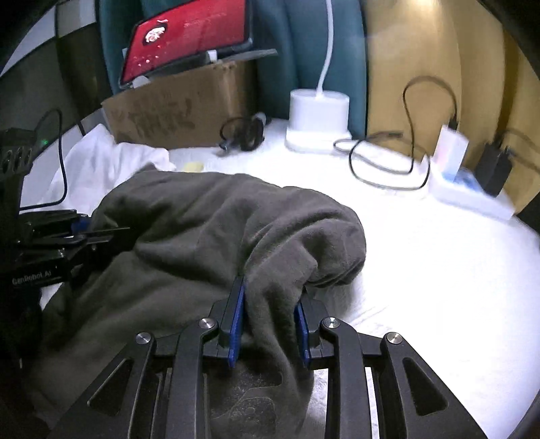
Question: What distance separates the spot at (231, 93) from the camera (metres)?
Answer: 0.229 m

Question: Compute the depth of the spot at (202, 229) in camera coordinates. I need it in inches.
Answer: 5.7 in

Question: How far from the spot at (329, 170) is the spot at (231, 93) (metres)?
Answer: 0.164 m

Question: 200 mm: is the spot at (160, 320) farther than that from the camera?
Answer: no

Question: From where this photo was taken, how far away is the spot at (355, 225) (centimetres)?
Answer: 12.0 cm

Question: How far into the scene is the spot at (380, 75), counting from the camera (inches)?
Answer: 7.7 in

